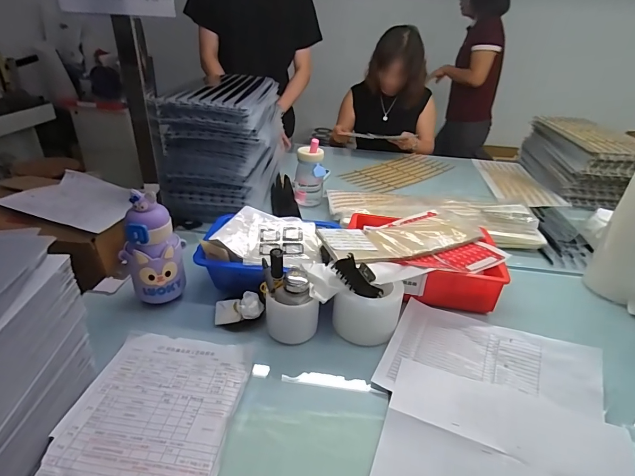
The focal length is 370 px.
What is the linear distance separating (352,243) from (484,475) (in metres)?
0.392

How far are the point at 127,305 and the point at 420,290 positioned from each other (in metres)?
0.540

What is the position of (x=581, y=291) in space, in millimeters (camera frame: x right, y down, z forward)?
(562, 115, 779)

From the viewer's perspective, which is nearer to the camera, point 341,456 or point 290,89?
point 341,456

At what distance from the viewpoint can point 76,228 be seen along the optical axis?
30.12 inches

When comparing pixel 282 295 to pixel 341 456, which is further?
pixel 282 295

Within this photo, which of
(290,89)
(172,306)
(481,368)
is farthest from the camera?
(290,89)

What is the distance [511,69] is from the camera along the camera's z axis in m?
1.956

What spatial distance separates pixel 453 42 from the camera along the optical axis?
2.186 meters

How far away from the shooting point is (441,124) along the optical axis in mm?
2234

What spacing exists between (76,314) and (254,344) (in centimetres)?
24.8

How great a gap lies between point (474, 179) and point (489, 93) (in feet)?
3.401

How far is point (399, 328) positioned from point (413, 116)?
126.0cm

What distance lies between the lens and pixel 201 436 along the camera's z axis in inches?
17.71

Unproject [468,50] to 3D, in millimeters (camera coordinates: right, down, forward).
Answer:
(875, -1087, 2122)

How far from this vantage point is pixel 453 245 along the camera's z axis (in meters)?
0.739

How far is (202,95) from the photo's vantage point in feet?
2.804

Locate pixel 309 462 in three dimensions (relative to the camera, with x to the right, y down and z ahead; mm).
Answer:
(-10, 269, 436)

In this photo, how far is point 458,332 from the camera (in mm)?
625

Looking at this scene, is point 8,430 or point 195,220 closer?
point 8,430

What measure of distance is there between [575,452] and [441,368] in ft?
0.586

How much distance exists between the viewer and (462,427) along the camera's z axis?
1.544ft

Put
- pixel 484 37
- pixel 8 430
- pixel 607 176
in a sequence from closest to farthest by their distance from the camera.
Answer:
pixel 8 430, pixel 607 176, pixel 484 37
